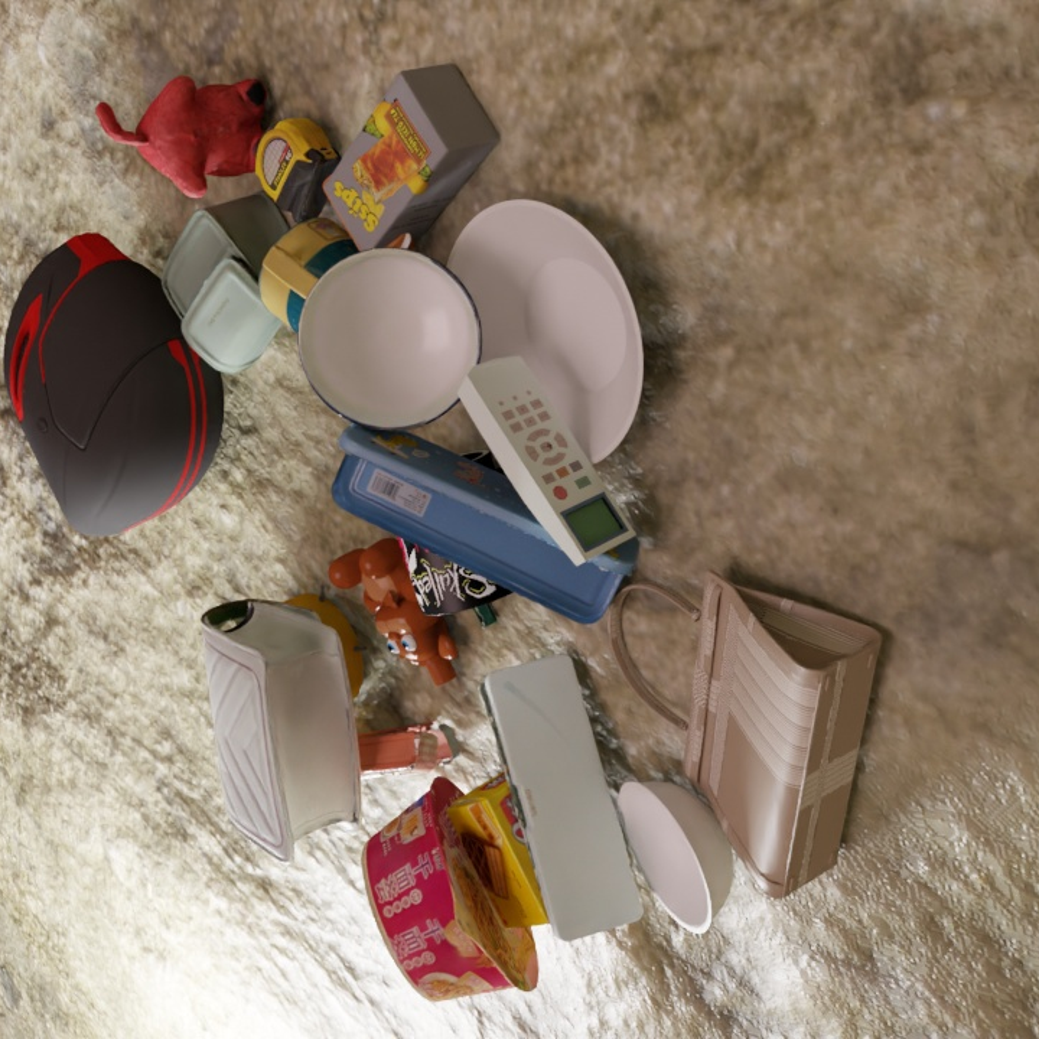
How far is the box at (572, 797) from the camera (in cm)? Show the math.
Edge pixels: (524, 662), (602, 931)
True span ~ 20.1 cm
Span in pixels = sqrt((602 - 524)**2 + (931 - 662)**2) = 280 px
Focal length ~ 1320 px
Distance from the camera = focal length * true span / span in pixels = 1320 * 20.1 / 280 = 94.8 cm
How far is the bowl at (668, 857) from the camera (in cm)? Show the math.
Edge pixels: (630, 781), (706, 931)
True span ~ 11.5 cm
Span in pixels = sqrt((706 - 630)**2 + (931 - 781)**2) = 168 px
Distance from the camera = focal length * true span / span in pixels = 1320 * 11.5 / 168 = 90.4 cm
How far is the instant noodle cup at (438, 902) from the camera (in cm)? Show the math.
Edge pixels: (430, 787), (532, 989)
True span ~ 17.8 cm
Span in pixels = sqrt((532 - 430)**2 + (989 - 787)**2) = 226 px
Distance from the camera = focal length * true span / span in pixels = 1320 * 17.8 / 226 = 104.0 cm
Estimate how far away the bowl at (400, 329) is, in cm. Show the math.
Edge pixels: (296, 339), (481, 339)
True span ~ 12.1 cm
Span in pixels = 481 - 296 = 185 px
Distance from the camera = focal length * true span / span in pixels = 1320 * 12.1 / 185 = 86.3 cm
